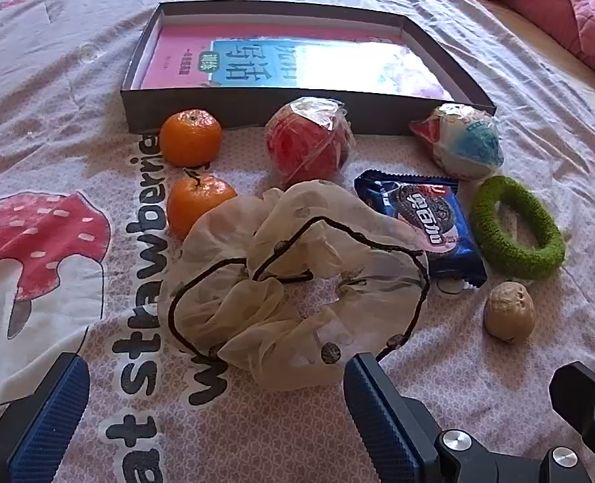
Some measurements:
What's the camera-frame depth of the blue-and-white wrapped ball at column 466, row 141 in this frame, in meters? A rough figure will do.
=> 0.25 m
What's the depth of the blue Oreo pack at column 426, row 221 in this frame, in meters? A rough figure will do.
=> 0.22 m
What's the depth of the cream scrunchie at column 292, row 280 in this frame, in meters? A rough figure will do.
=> 0.17 m
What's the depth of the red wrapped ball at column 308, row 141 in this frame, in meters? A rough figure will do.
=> 0.21 m
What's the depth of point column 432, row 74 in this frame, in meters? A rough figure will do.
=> 0.39 m
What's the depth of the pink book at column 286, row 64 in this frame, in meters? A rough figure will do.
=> 0.36 m
